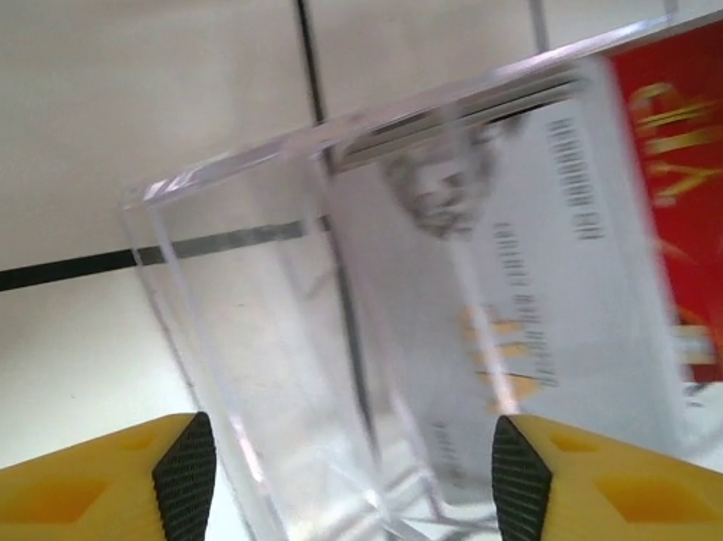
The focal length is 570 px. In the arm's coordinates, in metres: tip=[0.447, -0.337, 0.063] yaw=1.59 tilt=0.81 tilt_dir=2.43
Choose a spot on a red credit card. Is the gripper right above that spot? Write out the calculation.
Red credit card: at (716, 201)
Going straight down, the gripper lands at: (231, 396)
Error right in the picture ≈ 0.090 m
Error up in the picture ≈ 0.045 m
Picture right, in the arm's axes = (cos(yaw), sin(yaw)) = (cos(1.59), sin(1.59)) = (-0.019, 1.000)
Picture up, in the arm's axes = (-sin(yaw), cos(yaw)) = (-1.000, -0.019)
Move = error right * picture right + error up * picture up = 0.090 * (-0.019, 1.000) + 0.045 * (-1.000, -0.019) = (-0.047, 0.089) m
Target = tip + move = (0.447, -0.337) + (-0.047, 0.089) = (0.400, -0.248) m
Length of the move = sqrt((-0.047)^2 + 0.089^2) = 0.101 m
Lined up (within 0.02 m)? 0.101 >= 0.02, so no
